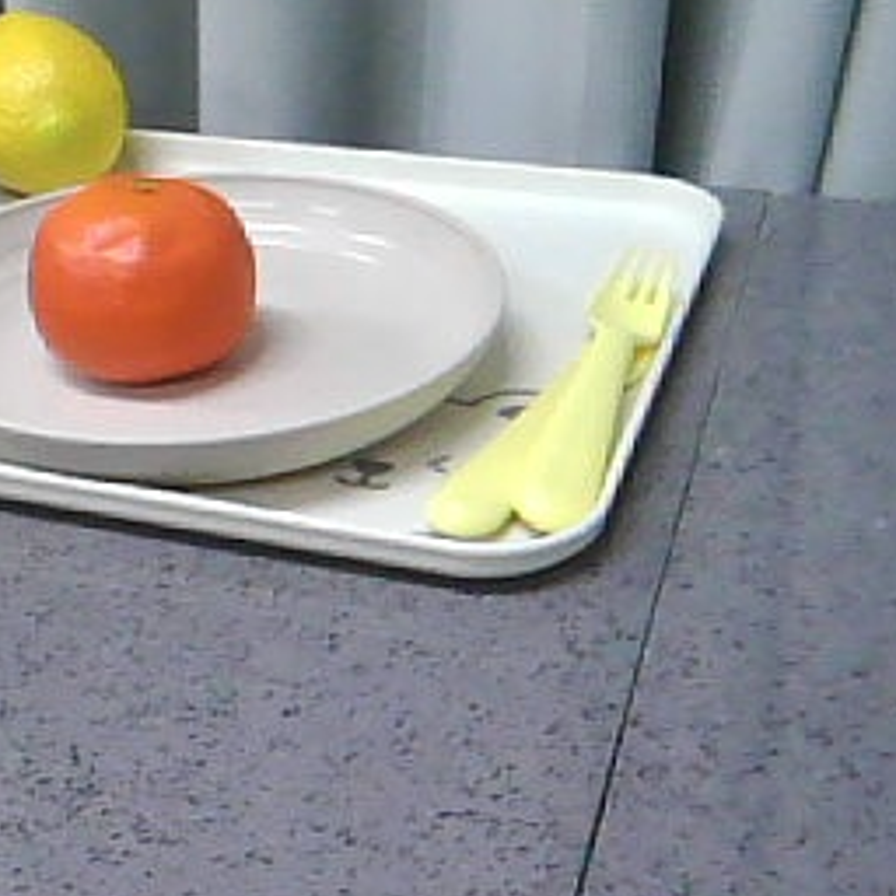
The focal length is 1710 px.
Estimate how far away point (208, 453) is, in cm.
47.1
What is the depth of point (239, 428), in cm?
51.6
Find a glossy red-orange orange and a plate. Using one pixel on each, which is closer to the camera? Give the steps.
Glossy red-orange orange: pixel (138, 274), depth ≈ 50.7 cm
Plate: pixel (379, 292), depth ≈ 58.4 cm
Comparison: 50.7 < 58.4
Closer to the camera: glossy red-orange orange
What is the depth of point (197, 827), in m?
0.37
